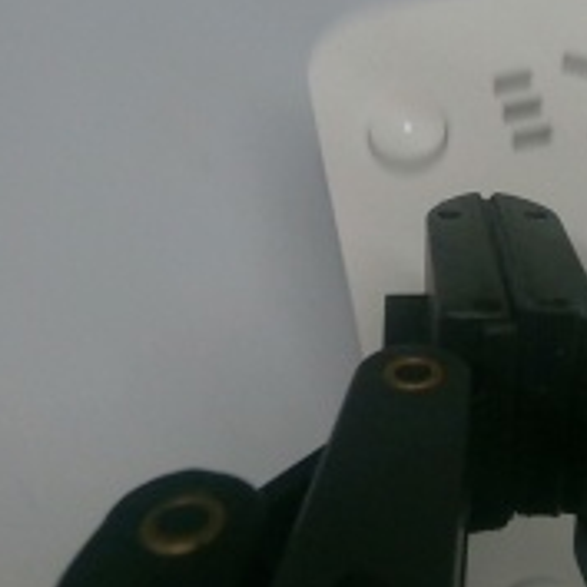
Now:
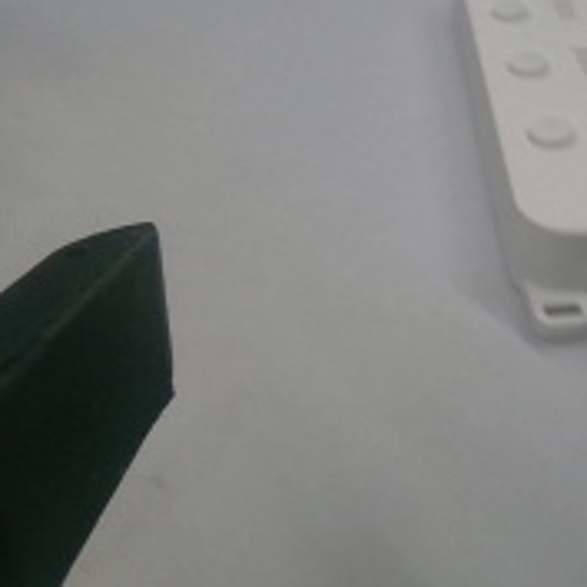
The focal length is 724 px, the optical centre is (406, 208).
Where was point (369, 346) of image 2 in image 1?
out of view
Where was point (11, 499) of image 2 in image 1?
on the gripper
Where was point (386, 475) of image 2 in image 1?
out of view
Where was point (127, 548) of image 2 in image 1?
out of view
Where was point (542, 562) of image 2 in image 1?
out of view
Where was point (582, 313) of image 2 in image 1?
out of view
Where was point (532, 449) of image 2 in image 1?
out of view
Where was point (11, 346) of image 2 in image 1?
on the gripper
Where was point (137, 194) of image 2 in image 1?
out of view
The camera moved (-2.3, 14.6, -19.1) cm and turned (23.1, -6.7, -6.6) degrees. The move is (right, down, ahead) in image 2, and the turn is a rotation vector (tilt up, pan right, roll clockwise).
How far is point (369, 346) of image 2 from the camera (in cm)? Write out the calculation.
In image 1: out of view, so can't triangulate
Depth ≈ 20.4 cm
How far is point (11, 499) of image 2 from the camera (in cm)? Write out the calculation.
In image 1: it moves with the camera, so can't triangulate
Depth ≈ 6.1 cm
